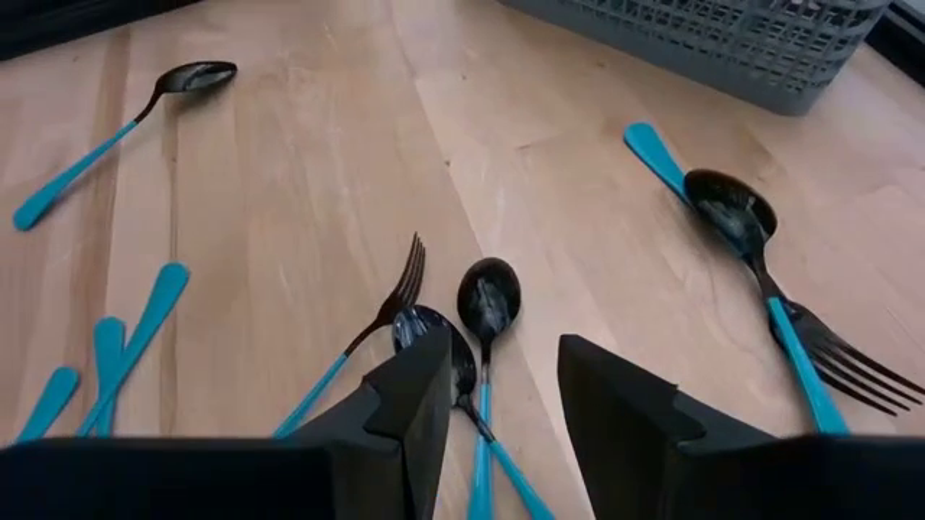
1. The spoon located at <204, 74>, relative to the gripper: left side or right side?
left
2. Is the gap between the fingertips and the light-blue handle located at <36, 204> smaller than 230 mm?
no
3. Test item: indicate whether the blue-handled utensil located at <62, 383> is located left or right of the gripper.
left
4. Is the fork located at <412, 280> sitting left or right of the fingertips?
left
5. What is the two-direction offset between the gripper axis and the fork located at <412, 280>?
left: 41 mm; down: 49 mm
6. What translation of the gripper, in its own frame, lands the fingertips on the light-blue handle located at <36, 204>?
left: 324 mm; down: 22 mm; forward: 236 mm
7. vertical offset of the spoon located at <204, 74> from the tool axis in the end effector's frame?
up: 68 mm
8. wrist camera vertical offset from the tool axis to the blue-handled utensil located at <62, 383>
down: 103 mm
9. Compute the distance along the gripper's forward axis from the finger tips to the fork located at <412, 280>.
154 mm
